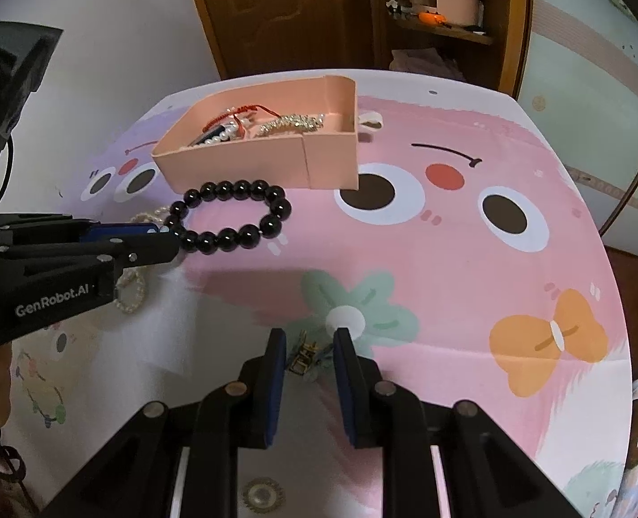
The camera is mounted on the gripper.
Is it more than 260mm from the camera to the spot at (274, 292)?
No
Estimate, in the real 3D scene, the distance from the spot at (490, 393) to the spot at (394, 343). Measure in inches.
Looks like 2.4in.
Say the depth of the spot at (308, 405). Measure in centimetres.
12.0cm or so.
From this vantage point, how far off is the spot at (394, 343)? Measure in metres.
About 0.133m.
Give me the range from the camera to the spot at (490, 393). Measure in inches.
4.3in.
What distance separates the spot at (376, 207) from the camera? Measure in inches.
Estimated at 7.4in.
